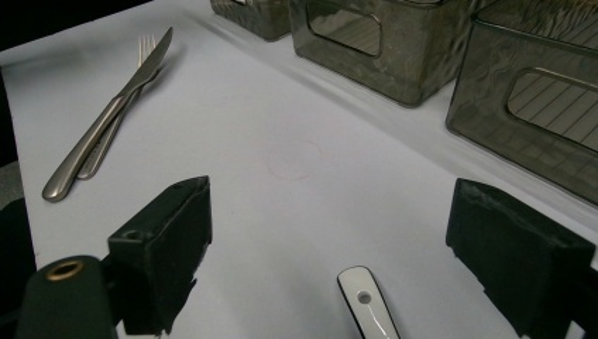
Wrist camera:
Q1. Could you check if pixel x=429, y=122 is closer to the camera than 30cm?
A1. Yes.

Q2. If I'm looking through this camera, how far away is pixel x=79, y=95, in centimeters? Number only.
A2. 32.6

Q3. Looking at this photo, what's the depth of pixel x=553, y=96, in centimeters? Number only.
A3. 22.2

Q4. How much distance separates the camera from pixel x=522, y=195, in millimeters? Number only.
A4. 173

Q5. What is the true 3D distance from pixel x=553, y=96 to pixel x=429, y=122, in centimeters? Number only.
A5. 9.3

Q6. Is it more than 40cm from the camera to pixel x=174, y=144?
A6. No.

